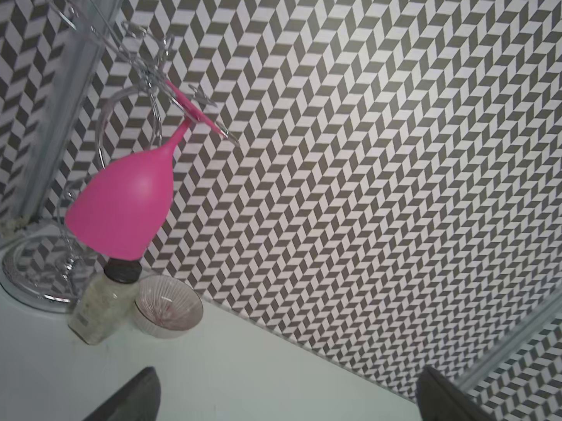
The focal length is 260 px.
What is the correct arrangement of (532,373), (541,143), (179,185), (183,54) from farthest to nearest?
1. (532,373)
2. (541,143)
3. (179,185)
4. (183,54)

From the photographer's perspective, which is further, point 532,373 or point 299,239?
point 532,373

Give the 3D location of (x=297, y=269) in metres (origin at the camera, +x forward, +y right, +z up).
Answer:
(0.608, 0.040, -0.136)

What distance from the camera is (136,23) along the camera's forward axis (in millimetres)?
436

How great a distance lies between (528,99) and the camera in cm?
54.8

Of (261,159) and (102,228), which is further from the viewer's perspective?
(261,159)

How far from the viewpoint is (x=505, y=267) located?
68.4cm

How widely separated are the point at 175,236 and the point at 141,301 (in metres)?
0.15

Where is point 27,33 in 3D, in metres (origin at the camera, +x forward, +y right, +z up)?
(0.348, -0.319, 0.205)

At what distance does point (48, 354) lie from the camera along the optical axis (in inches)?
12.11

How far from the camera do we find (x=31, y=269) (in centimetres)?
36.5

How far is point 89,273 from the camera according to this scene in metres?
0.41

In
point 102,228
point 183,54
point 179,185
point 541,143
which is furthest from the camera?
point 541,143

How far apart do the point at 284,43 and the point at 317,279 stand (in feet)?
1.52

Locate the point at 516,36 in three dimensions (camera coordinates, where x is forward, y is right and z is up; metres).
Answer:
(0.511, 0.437, 0.305)

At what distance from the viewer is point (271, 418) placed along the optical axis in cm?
41.8

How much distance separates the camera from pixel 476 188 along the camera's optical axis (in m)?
0.60

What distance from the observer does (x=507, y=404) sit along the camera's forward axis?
69.3 cm

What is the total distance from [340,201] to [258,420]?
0.42 meters

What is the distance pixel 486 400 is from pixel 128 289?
1014 mm

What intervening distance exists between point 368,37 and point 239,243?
1.445 ft

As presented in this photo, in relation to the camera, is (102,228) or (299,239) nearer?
(102,228)

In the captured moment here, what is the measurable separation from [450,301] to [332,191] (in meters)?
0.47
